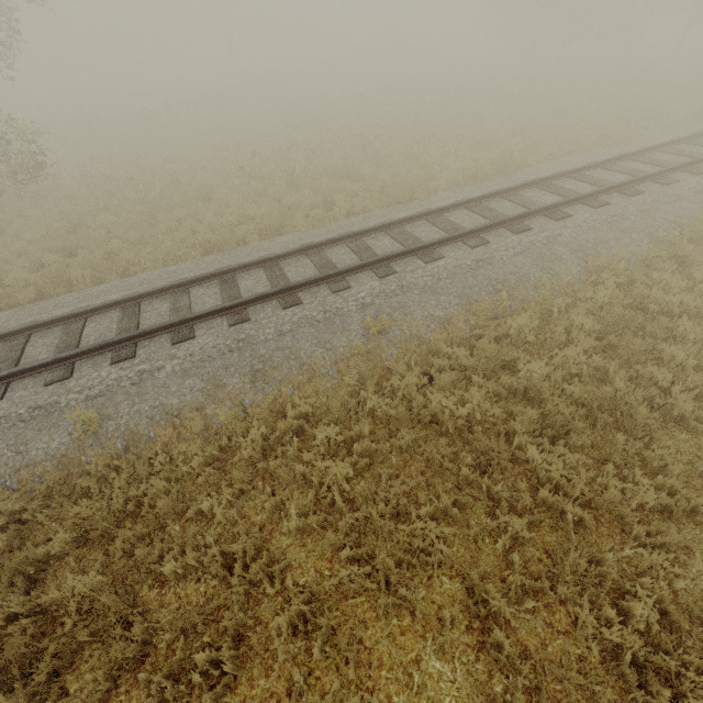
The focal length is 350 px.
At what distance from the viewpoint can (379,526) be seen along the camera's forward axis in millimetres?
4285

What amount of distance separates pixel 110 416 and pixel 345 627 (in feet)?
15.4

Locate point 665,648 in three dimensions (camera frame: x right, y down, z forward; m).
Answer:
(2.90, 2.75, 3.25)

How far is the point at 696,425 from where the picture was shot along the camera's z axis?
4891 mm

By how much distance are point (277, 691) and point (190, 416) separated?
3.69m

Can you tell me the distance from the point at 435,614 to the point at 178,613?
9.59 ft

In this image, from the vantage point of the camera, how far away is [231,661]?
3.52m

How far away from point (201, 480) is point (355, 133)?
20017mm

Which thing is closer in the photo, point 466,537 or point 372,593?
point 372,593

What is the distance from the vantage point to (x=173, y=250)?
998 cm

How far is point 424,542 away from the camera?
4148 mm

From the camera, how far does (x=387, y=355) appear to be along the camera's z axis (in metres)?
6.39

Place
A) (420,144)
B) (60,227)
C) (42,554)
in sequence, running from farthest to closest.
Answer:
1. (420,144)
2. (60,227)
3. (42,554)

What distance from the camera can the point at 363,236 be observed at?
8.94m

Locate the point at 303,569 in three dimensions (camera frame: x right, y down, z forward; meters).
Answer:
(-0.58, 2.64, 4.25)

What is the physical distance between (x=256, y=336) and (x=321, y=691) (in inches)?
200

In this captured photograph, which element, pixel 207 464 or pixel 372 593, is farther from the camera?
pixel 207 464

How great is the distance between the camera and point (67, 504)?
4859 mm

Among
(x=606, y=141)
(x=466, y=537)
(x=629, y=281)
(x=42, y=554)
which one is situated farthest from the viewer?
(x=606, y=141)

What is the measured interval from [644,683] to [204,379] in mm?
6463

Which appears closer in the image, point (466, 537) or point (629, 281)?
point (466, 537)
